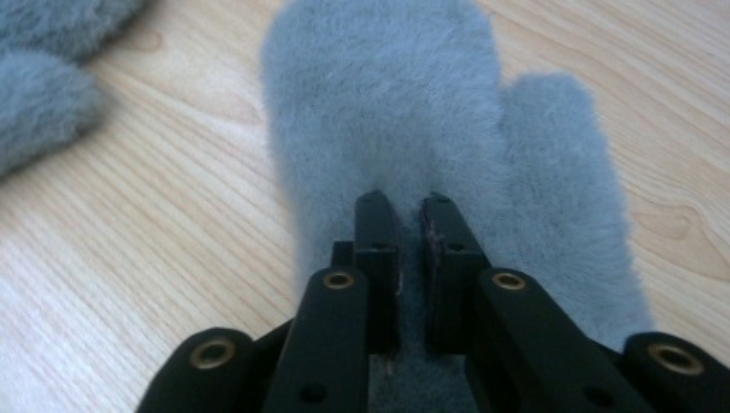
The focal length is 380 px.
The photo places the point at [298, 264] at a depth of 11 cm.
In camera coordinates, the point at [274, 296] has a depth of 11 cm.
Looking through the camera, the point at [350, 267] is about 7 cm away.
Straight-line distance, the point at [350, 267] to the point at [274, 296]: 5 cm.
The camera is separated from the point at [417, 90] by 13 cm.
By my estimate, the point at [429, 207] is 9 cm from the camera.
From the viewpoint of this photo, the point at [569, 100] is 14 cm away.
